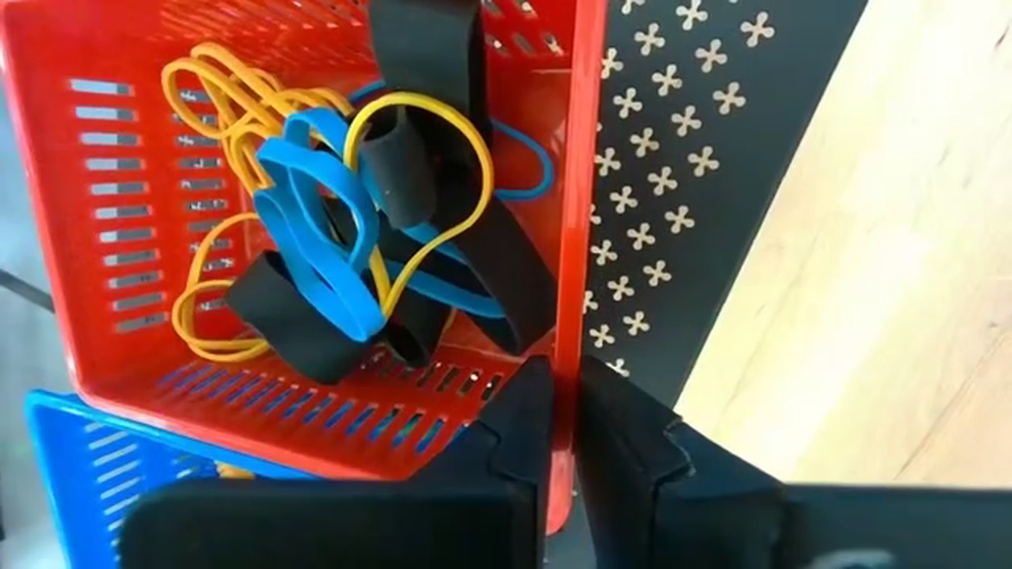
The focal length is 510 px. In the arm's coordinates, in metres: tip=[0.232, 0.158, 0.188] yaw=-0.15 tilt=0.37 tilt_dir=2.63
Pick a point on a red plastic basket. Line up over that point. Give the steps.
Red plastic basket: at (135, 188)
Where the gripper would land: (598, 322)
Error right in the picture ≈ -0.134 m
Error up in the picture ≈ 0.040 m
Picture right, in the arm's axes = (cos(yaw), sin(yaw)) = (cos(-0.15), sin(-0.15)) = (0.989, -0.149)
Picture up, in the arm's axes = (-sin(yaw), cos(yaw)) = (0.149, 0.989)
Move = error right × picture right + error up × picture up = -0.134 × (0.989, -0.149) + 0.040 × (0.149, 0.989) = (-0.127, 0.060) m
Goal = tip + move = (0.232, 0.158) + (-0.127, 0.060) = (0.105, 0.218) m
Distance to move = √((-0.127)² + 0.060²) = 0.140 m
Lined up to begin with (within 0.02 m)? 0.140 ≥ 0.02, so no
